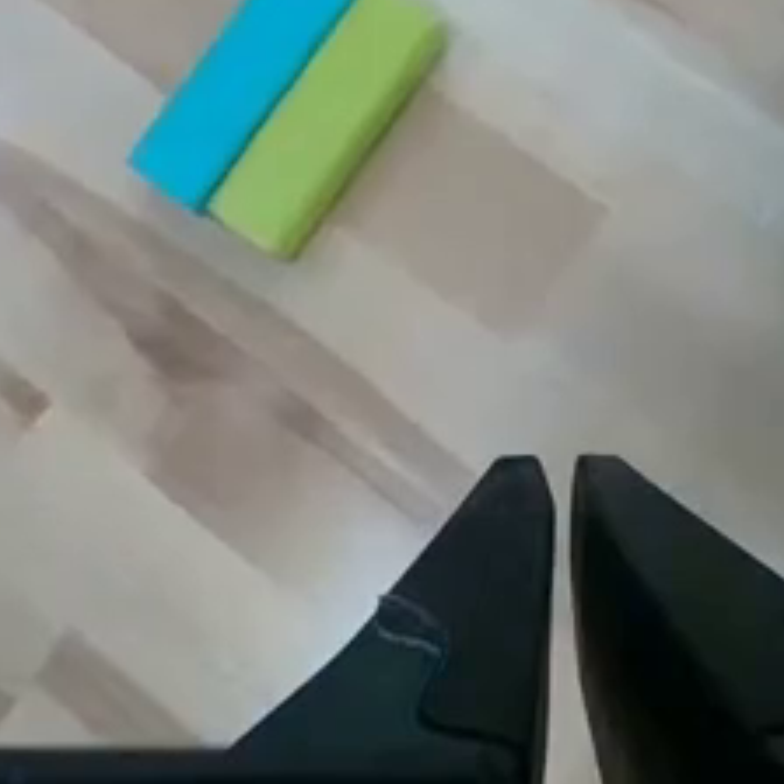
Query: In the picture, would the cyan-blue block at x=201, y=134 be moved right or left to get to the yellow-green block at x=372, y=64?
Result: right
Query: Is a gripper opening of 2.3 inches too small to fit around the yellow-green block at x=372, y=64? Return a boolean.
Result: false
